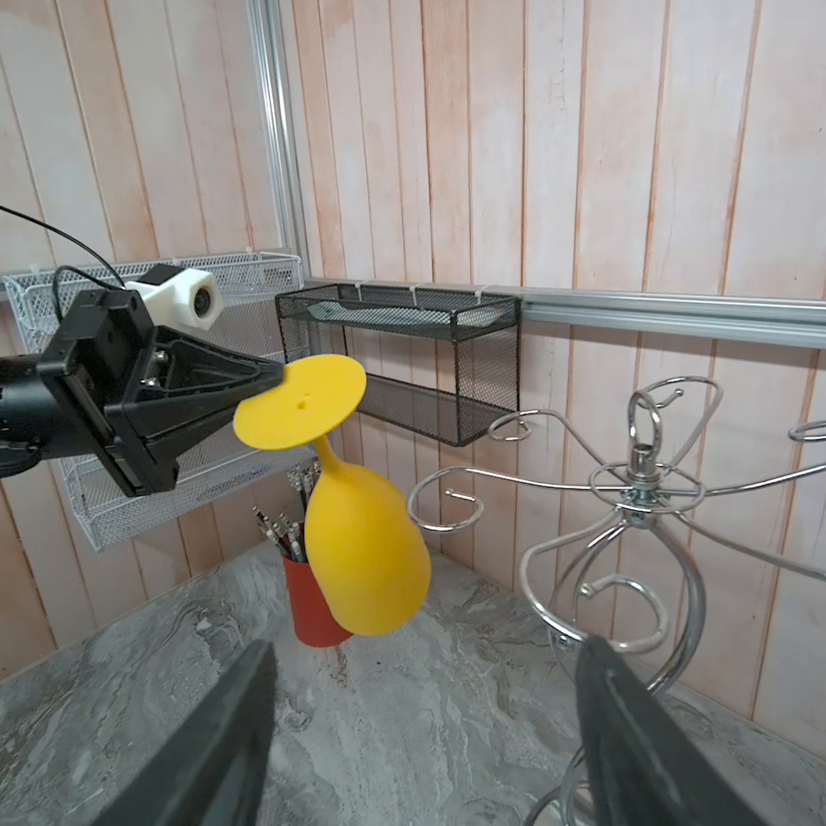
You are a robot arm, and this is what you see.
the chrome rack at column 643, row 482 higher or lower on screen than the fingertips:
higher
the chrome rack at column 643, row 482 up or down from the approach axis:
down
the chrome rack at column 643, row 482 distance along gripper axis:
141 millimetres
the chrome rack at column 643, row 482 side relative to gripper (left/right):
right
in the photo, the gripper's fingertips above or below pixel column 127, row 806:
above
